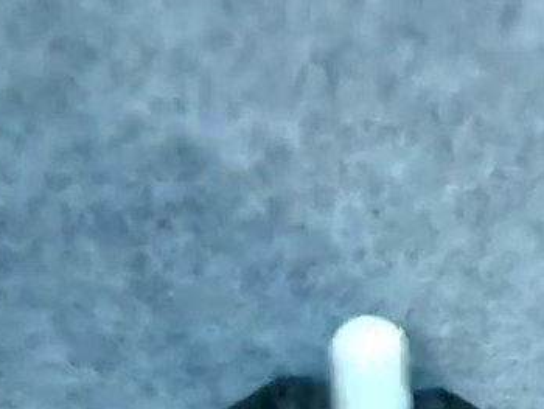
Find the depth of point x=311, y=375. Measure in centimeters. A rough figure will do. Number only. 11
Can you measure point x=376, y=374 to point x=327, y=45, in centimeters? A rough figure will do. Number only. 5
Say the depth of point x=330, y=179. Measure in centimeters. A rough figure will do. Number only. 10
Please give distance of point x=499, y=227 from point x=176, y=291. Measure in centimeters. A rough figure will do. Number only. 5
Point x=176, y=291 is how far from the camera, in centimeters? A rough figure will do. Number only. 11
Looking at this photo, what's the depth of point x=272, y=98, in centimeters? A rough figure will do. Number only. 10
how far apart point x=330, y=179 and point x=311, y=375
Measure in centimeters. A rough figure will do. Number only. 3
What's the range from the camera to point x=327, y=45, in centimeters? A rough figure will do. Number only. 9
